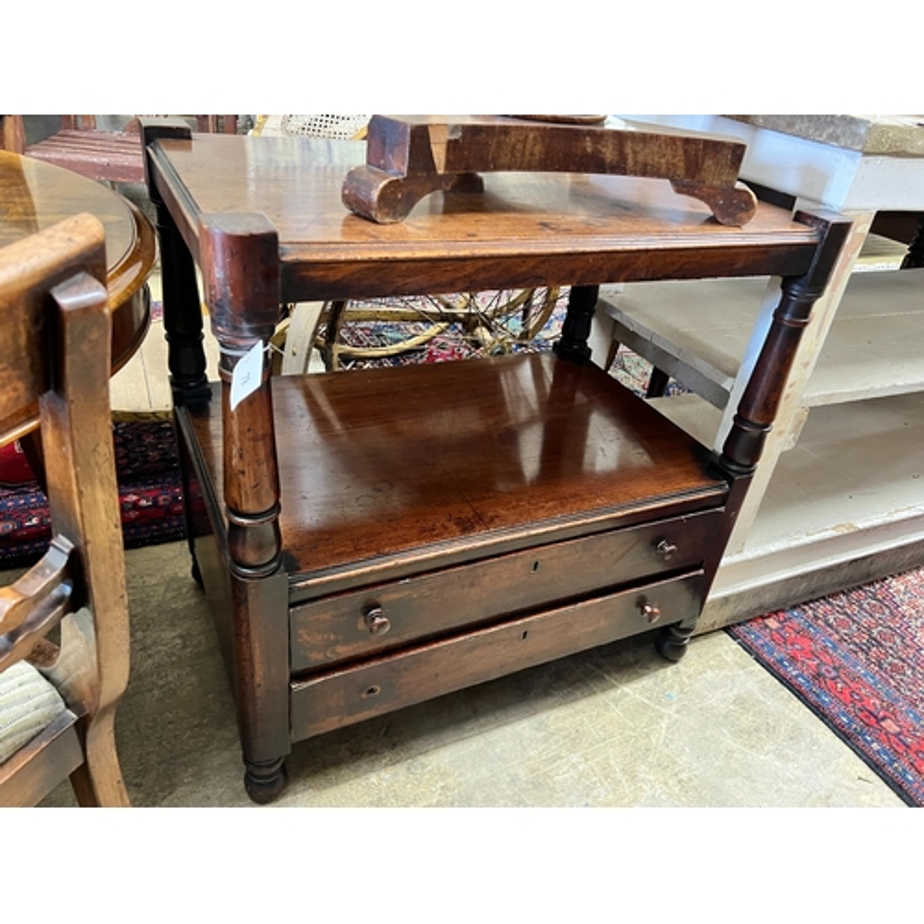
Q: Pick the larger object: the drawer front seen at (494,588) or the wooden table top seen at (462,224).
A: the wooden table top
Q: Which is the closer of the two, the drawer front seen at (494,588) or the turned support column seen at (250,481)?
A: the turned support column
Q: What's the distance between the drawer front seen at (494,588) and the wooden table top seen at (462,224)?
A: 18.7 inches
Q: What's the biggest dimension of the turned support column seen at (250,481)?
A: 24.8 inches
